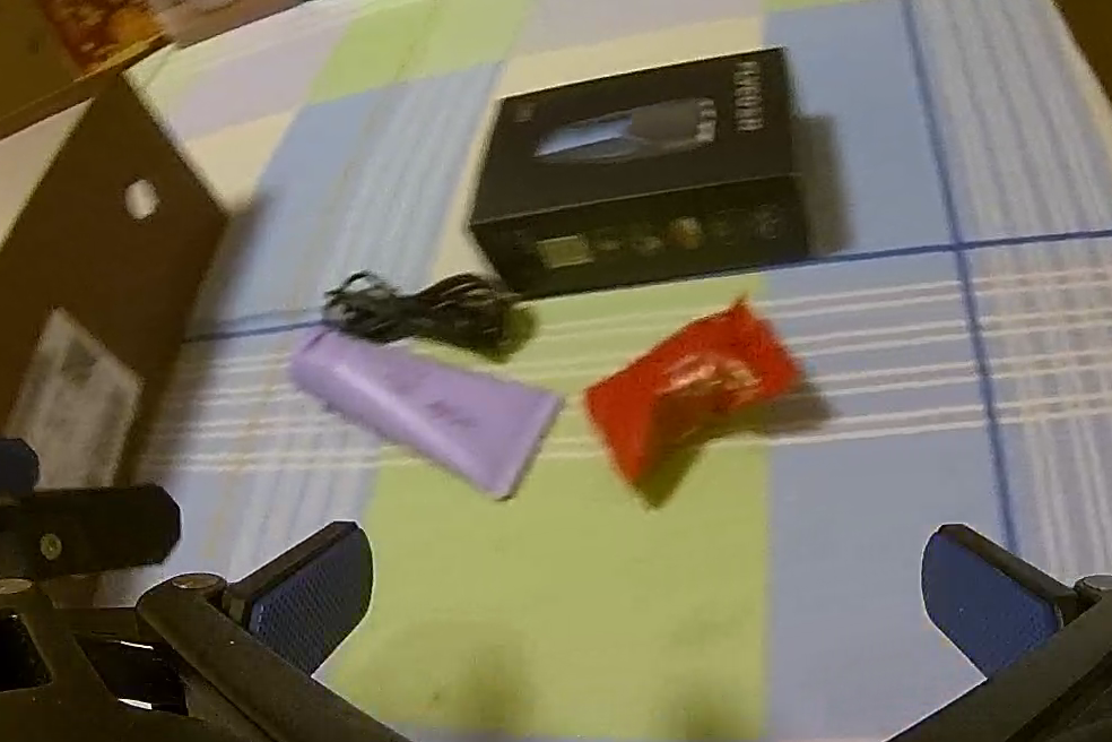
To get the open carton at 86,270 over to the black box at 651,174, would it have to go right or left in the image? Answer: right
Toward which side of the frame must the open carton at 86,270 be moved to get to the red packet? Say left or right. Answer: right
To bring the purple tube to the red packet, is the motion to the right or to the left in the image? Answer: right
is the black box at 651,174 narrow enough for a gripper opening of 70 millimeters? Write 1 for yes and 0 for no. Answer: 0
